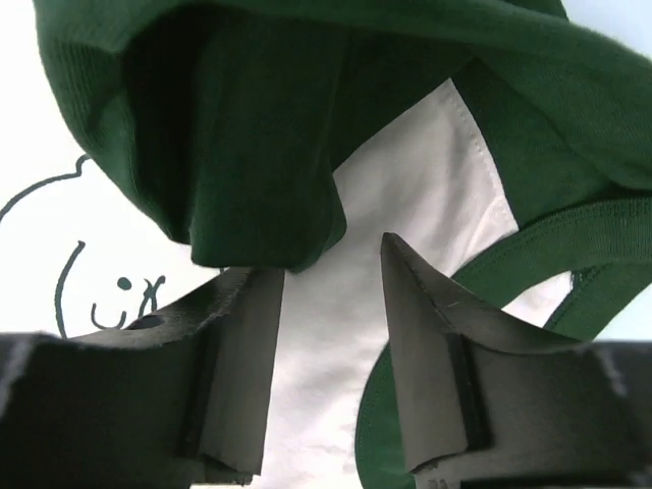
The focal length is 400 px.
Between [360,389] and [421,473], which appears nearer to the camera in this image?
[421,473]

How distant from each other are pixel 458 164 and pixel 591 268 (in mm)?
77

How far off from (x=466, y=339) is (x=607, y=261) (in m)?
0.142

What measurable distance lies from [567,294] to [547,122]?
0.253 feet

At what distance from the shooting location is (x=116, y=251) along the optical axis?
165 mm

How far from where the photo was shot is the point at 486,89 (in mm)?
152

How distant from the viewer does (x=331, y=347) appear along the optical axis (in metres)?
0.181

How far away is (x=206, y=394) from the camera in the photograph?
0.066 meters

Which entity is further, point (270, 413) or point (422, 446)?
point (270, 413)

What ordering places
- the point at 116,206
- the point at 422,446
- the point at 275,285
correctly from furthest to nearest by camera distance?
the point at 116,206 → the point at 275,285 → the point at 422,446

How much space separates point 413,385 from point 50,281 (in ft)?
0.523

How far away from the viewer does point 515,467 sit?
0.158 ft

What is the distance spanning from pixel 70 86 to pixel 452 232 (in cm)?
14.1

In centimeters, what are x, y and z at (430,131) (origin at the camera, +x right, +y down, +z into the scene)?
(3.7, -4.6, 15.8)

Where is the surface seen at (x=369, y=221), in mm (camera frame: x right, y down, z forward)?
(13, -10, 165)

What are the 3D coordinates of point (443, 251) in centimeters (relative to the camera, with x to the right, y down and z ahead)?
(4.5, 0.2, 17.0)

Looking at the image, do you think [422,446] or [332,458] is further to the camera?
[332,458]

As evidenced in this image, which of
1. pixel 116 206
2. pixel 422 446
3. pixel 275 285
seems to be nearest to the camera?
pixel 422 446

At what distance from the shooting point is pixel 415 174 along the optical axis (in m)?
0.162

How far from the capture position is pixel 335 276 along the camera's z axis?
17.4 centimetres

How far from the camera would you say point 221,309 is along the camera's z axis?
0.257 ft

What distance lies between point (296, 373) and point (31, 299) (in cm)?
12.1

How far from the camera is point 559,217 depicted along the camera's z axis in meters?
0.162
